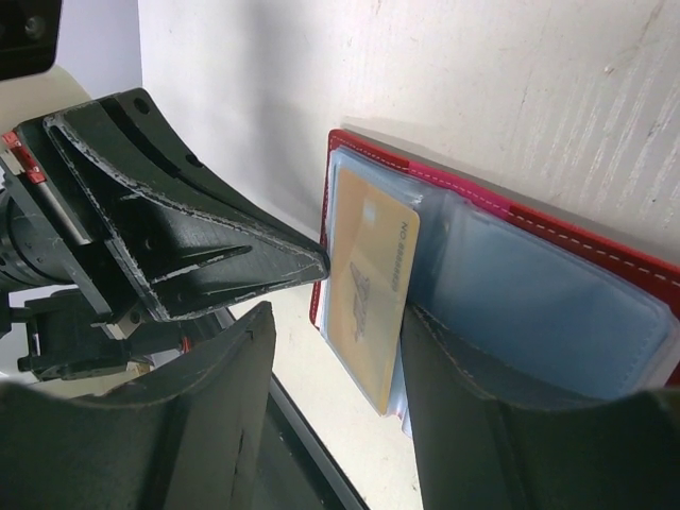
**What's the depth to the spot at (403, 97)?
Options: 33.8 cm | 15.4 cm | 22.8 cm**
15.4 cm

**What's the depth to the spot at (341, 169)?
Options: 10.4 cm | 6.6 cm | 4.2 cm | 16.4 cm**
16.4 cm

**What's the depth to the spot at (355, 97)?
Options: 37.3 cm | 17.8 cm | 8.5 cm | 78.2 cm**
17.8 cm

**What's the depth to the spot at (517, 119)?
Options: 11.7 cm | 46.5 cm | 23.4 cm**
11.7 cm

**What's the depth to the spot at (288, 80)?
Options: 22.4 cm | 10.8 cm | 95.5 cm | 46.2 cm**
22.4 cm

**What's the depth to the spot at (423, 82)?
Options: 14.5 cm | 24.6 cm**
14.5 cm

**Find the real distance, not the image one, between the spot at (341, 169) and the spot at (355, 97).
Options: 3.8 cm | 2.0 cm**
3.8 cm

